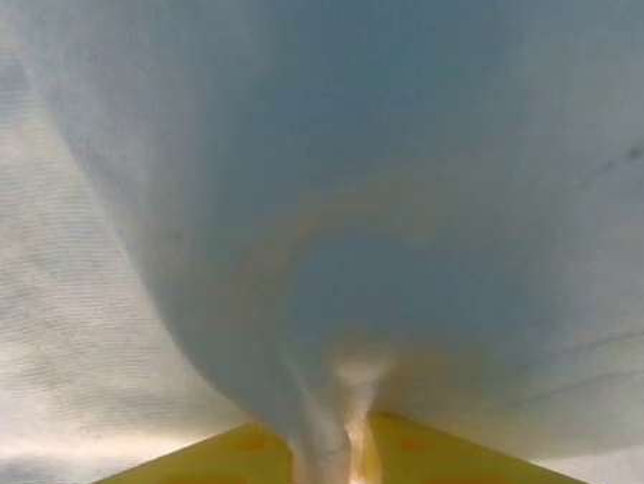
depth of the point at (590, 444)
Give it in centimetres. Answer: Roughly 9.1 cm from the viewpoint.
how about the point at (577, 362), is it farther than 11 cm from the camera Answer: No.
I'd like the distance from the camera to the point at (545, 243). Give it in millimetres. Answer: Approximately 76 mm.
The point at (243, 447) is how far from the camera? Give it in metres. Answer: That's 0.078 m.
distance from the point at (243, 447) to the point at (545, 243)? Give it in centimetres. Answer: Approximately 5.0 cm.
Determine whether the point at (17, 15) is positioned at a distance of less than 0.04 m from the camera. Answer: No.
